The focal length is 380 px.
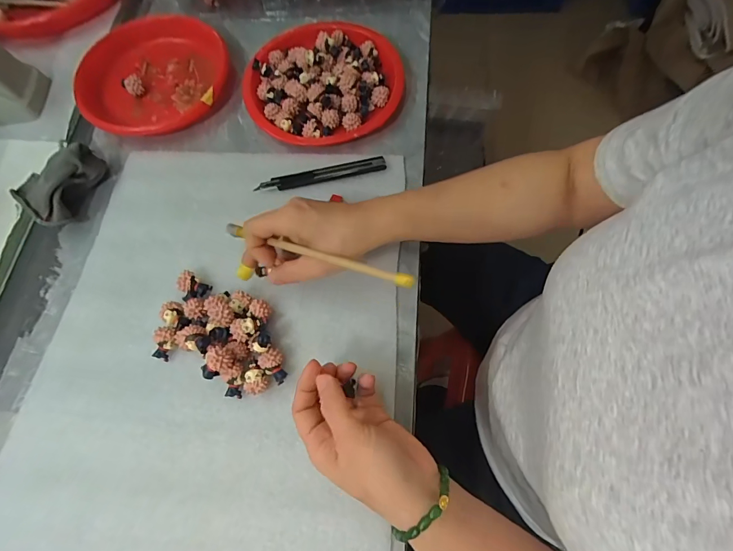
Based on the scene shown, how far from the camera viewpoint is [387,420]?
0.292 metres

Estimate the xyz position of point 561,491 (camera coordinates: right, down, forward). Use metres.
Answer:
(0.117, 0.129, 0.228)

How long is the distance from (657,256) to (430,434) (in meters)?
0.386

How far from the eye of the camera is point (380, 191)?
0.405 m

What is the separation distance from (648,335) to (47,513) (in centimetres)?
45.6

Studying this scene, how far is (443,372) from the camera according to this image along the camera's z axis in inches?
30.21

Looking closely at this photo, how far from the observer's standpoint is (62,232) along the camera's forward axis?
1.328 feet

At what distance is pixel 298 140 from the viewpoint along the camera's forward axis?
41.4cm

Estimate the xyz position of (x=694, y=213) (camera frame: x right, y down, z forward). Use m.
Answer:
(0.173, -0.033, 0.201)

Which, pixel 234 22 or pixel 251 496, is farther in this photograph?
pixel 234 22

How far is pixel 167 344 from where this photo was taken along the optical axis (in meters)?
0.342

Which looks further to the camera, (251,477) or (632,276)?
(251,477)

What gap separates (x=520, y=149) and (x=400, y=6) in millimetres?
1248

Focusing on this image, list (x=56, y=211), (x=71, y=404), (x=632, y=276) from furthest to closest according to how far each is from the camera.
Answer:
(x=56, y=211) > (x=71, y=404) > (x=632, y=276)

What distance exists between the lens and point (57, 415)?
13.41 inches

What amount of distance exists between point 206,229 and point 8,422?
243 millimetres

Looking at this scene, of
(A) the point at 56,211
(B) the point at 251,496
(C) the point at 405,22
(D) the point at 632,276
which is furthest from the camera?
(C) the point at 405,22

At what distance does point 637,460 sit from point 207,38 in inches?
22.87

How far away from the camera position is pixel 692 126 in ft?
0.750

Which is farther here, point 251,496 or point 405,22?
point 405,22

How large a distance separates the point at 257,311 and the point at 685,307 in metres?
0.300

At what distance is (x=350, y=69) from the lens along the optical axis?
43.3cm

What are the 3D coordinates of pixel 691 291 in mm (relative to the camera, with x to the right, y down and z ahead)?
(162, 8, 189)
